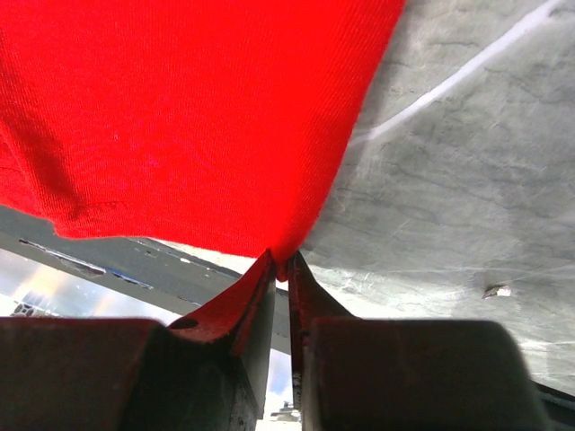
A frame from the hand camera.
- Let me know the depth of the surface at (561, 239).
- 95 millimeters.
- Let me know the depth of the surface at (32, 59).
- 88 millimeters.
- Which one is more in the foreground, the surface at (542, 95) or the surface at (28, 57)?
- The surface at (542, 95).
